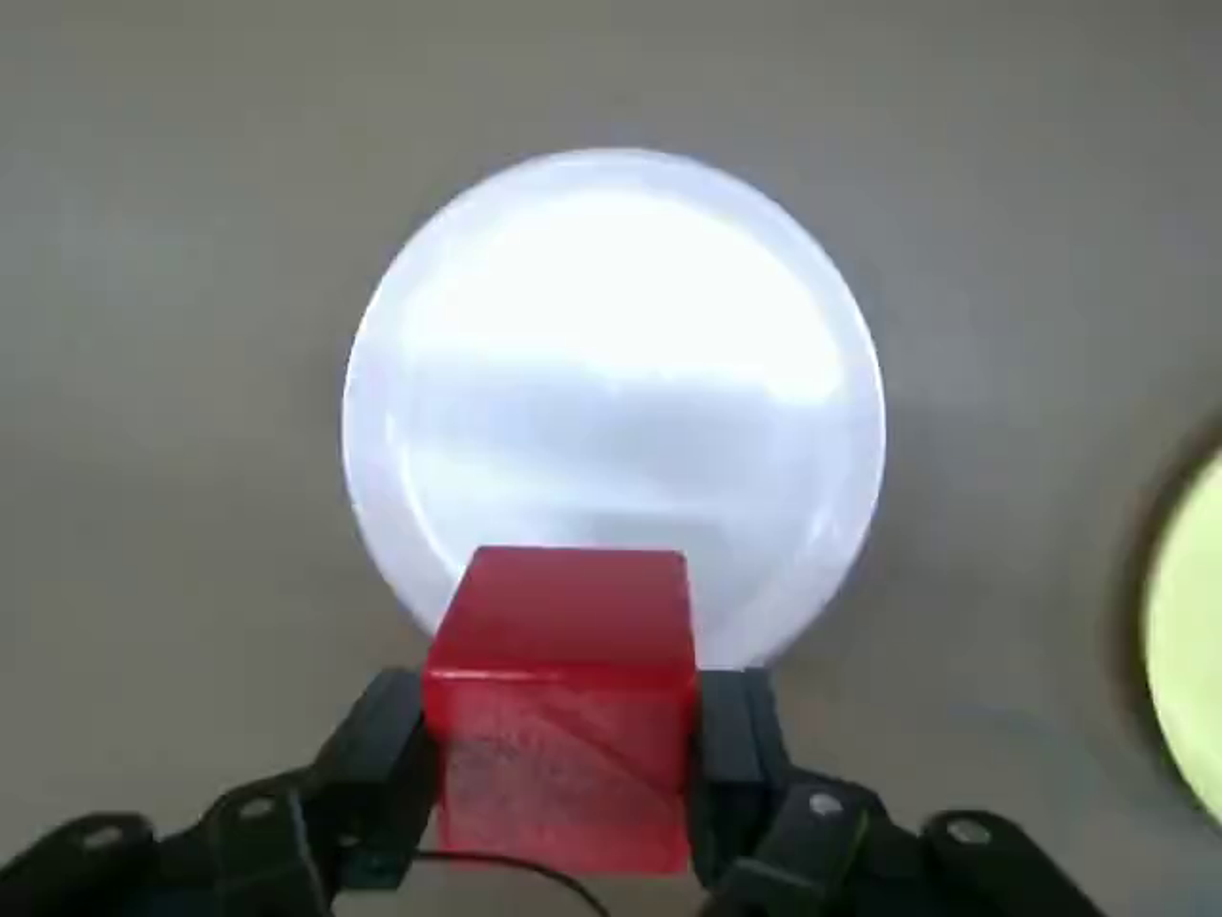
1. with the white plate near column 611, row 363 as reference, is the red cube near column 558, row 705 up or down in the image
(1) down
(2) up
(1)
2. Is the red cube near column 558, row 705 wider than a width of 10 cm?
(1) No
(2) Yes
(1)
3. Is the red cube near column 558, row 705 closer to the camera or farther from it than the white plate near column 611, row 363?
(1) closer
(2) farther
(1)
